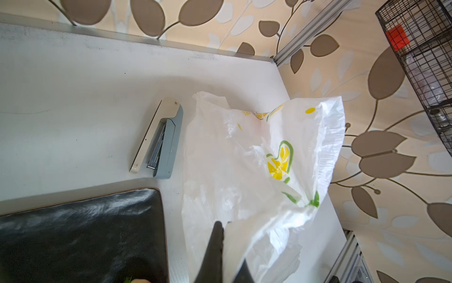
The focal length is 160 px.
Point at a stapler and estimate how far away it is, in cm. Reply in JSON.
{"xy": [163, 131], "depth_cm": 29.8}
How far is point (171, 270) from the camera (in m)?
0.269
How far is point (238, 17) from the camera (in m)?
0.441
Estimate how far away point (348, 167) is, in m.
0.592
